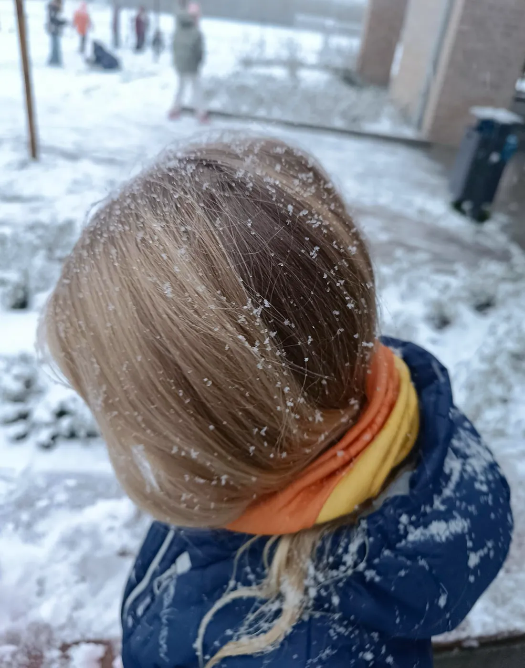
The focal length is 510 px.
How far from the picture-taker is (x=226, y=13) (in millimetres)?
13859

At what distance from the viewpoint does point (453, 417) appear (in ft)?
3.11

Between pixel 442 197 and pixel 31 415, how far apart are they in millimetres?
4552

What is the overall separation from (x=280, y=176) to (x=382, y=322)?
1.27 feet

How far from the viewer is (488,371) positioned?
2463mm

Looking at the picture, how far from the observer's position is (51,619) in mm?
1409

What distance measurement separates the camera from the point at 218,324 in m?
0.67

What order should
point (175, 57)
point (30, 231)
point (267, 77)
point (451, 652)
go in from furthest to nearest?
point (267, 77) > point (175, 57) > point (30, 231) > point (451, 652)

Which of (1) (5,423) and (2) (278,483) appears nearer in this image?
(2) (278,483)

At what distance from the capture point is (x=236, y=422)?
740 millimetres

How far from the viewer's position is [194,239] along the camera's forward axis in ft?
2.22

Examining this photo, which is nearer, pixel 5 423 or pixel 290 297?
pixel 290 297

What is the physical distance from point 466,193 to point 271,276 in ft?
15.6

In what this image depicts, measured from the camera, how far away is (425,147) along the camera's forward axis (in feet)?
22.7

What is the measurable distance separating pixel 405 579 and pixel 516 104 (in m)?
4.65

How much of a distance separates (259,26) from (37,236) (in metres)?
13.2

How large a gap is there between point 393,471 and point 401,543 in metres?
0.12

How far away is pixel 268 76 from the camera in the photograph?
9672 mm

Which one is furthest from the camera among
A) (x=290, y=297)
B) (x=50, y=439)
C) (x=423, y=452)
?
(x=50, y=439)

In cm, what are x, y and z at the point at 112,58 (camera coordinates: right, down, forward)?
(-257, -471, 869)

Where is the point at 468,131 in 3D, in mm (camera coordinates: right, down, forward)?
(1931, -1891, 4746)

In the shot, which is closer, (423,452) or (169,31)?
(423,452)

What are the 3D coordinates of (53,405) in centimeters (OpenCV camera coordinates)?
(-87, 30, 212)
